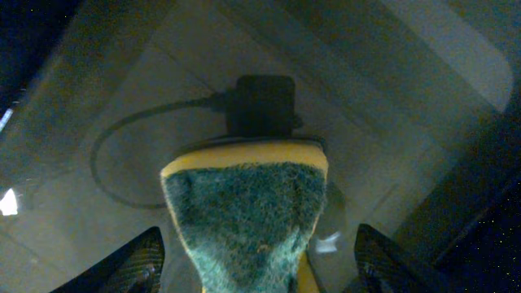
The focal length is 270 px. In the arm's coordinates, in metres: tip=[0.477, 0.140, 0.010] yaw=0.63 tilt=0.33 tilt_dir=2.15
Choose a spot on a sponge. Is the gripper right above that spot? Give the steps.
Sponge: pixel (245, 188)
Going straight down, the gripper lands at: (258, 240)
Gap right in the image ≈ -0.005 m
Gap up in the image ≈ 0.024 m
Image right, in the arm's axes = (cos(yaw), sin(yaw)) = (cos(0.63), sin(0.63)) = (0.808, 0.589)
Image up, in the arm's axes = (-sin(yaw), cos(yaw)) = (-0.589, 0.808)
Move = gap right × image right + gap up × image up = -0.005 × (0.808, 0.589) + 0.024 × (-0.589, 0.808) = (-0.018, 0.016) m
Target = tip + move = (0.477, 0.140) + (-0.018, 0.016) = (0.459, 0.156) m
Length of the move = √((-0.018)² + 0.016²) = 0.024 m
Lined up (within 0.02 m)? 0.024 ≥ 0.02, so no
